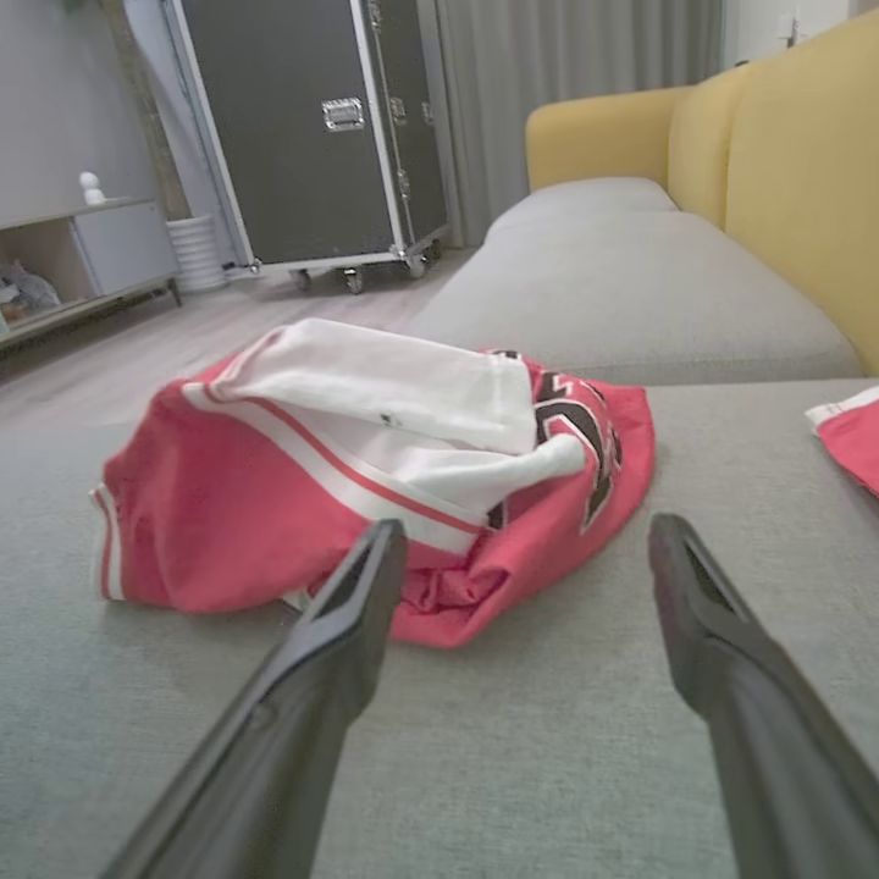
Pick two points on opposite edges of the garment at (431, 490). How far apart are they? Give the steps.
Actual size ≈ 20.9 cm
Opposite edges: (126, 447), (627, 518)
Size in the image = √((627 - 126)² + (518 - 447)²) = 506 px
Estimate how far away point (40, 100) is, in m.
2.471
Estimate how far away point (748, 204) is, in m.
1.216
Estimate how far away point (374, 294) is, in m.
2.638
